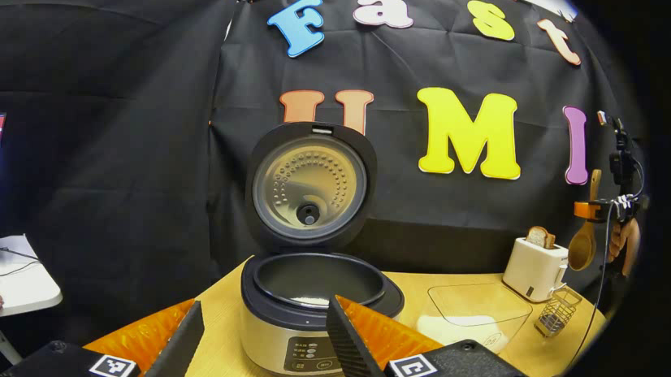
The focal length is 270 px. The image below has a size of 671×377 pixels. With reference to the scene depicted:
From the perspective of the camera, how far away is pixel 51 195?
1.318 ft

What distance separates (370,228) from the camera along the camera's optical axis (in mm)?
762

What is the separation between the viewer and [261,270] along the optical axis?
338 mm

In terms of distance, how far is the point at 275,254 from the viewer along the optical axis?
1.291 feet

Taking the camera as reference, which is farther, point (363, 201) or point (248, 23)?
point (248, 23)

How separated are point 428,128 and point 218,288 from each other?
2.465 feet

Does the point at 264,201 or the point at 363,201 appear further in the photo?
the point at 363,201

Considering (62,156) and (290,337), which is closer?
(290,337)

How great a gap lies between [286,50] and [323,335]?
1.03 meters

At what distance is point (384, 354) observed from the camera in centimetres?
8.3

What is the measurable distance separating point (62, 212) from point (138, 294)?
428 millimetres

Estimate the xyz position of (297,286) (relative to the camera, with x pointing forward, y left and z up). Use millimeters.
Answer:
(383, 54, -178)

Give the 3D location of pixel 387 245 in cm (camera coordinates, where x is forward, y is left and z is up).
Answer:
(76.3, -16.6, -19.4)

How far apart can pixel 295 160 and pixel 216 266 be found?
0.70m

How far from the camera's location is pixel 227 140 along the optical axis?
835 mm

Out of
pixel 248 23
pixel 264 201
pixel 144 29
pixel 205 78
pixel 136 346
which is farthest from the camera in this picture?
pixel 248 23

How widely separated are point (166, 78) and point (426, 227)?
1035 millimetres

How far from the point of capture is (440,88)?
0.71 m

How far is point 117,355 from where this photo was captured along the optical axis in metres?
0.05

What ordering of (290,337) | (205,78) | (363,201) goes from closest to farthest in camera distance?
(290,337), (363,201), (205,78)

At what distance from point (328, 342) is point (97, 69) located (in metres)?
0.98

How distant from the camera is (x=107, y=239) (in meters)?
0.56

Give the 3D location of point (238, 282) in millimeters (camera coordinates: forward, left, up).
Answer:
(558, 227, -264)
